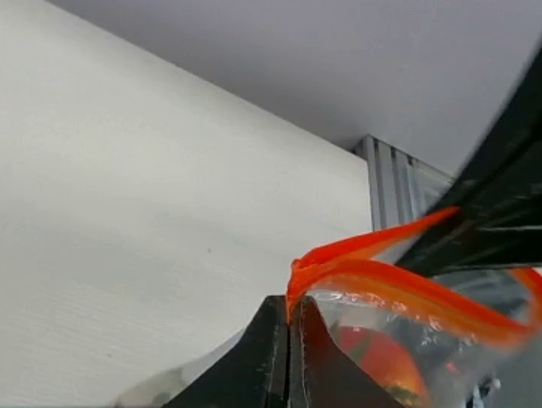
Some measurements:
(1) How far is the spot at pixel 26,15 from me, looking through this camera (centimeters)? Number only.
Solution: 61.1
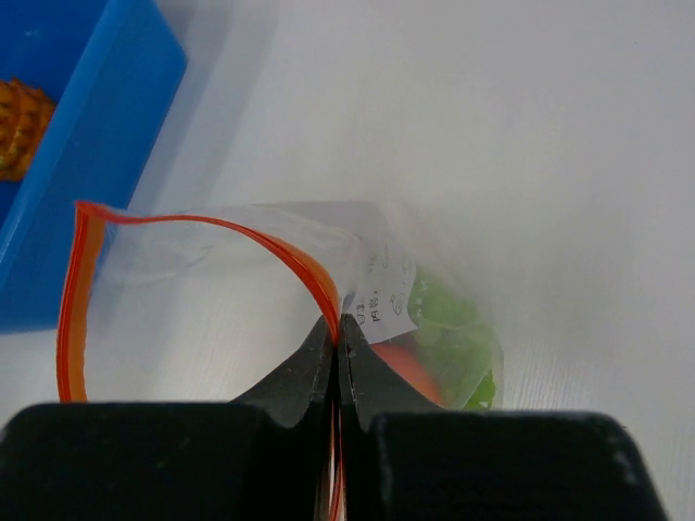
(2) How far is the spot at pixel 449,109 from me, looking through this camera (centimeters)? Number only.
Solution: 40.3
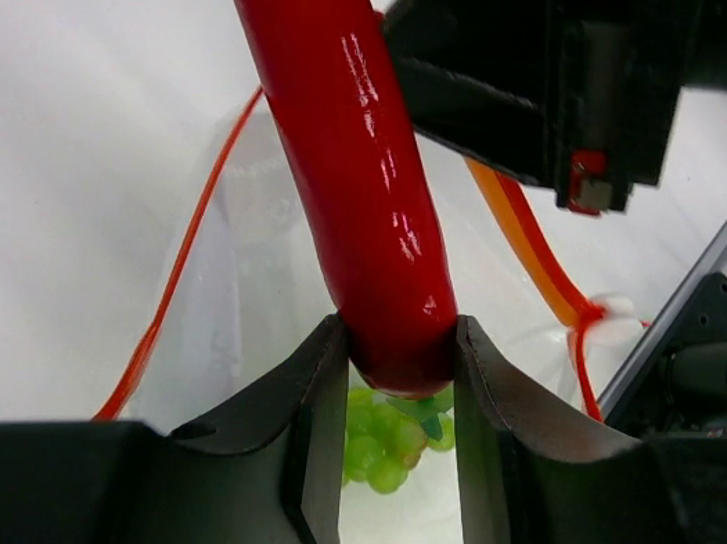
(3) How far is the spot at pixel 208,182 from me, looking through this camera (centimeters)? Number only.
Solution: 33.0
